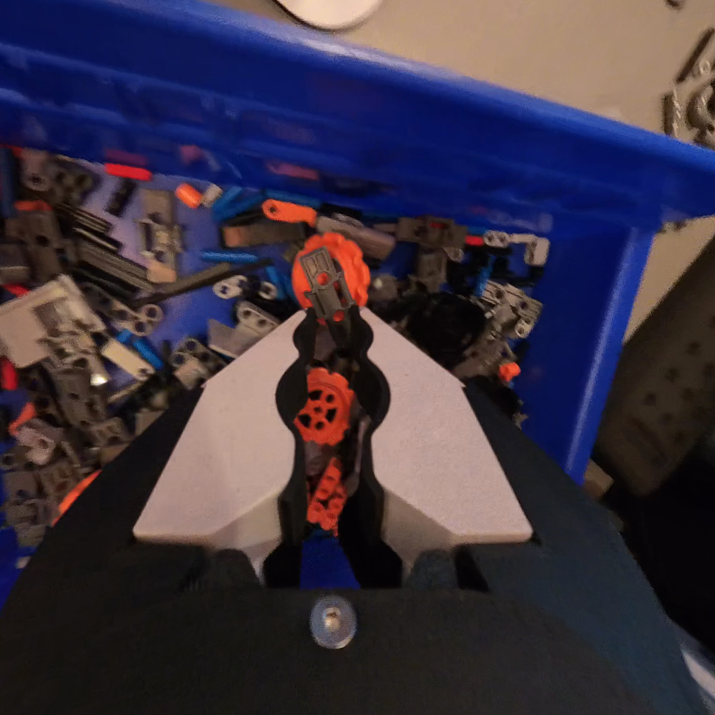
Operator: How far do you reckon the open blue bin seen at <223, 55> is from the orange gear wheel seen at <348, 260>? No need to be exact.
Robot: roughly 0.09 metres
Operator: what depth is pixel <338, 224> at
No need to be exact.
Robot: roughly 0.17 metres
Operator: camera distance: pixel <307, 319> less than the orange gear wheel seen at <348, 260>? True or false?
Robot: true
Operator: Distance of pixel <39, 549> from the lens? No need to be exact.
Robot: roughly 0.06 metres
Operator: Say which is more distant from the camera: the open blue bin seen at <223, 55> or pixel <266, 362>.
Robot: pixel <266, 362>
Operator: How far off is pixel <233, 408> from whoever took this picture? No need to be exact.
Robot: roughly 0.09 metres
